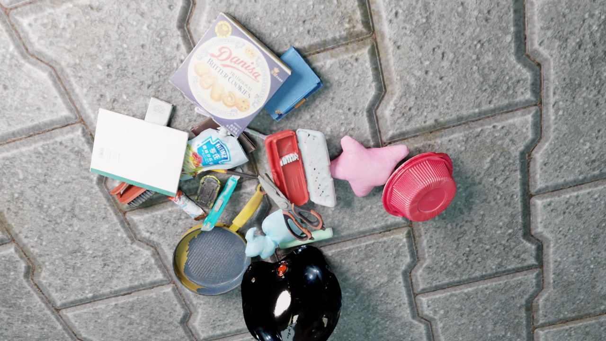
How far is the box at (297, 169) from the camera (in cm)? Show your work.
Edge pixels: (287, 129), (287, 209)
Actual span across the view ~ 18.6 cm
Span in pixels = 209 - 129 = 80 px
Focal length ~ 430 px
Depth = focal length * actual span / span in pixels = 430 * 18.6 / 80 = 100.0 cm
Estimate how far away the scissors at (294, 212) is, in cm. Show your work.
Edge pixels: (257, 177), (323, 227)
Actual span across the view ~ 19.2 cm
Span in pixels = sqrt((323 - 257)**2 + (227 - 177)**2) = 83 px
Depth = focal length * actual span / span in pixels = 430 * 19.2 / 83 = 99.5 cm
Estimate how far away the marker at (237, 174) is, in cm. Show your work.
Edge pixels: (212, 169), (257, 178)
Actual span across the view ~ 10.8 cm
Span in pixels = sqrt((257 - 212)**2 + (178 - 169)**2) = 46 px
Depth = focal length * actual span / span in pixels = 430 * 10.8 / 46 = 101.0 cm
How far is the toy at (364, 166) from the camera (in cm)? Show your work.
Edge pixels: (400, 144), (360, 197)
Actual span across the view ~ 15.4 cm
Span in pixels = sqrt((400 - 360)**2 + (197 - 144)**2) = 66 px
Depth = focal length * actual span / span in pixels = 430 * 15.4 / 66 = 100.3 cm
